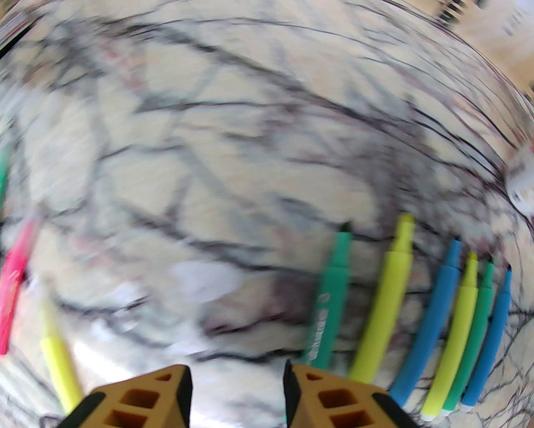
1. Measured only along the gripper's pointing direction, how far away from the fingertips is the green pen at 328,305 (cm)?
Roughly 4.1 cm
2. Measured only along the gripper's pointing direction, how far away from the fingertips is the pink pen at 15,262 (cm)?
Roughly 5.5 cm
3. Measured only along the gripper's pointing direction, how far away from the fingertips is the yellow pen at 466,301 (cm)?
Roughly 3.1 cm
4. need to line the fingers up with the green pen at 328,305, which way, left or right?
Right
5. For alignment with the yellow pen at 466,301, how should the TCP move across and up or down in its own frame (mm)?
Right 145 mm, down 23 mm
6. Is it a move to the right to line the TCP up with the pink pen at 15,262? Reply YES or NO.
NO
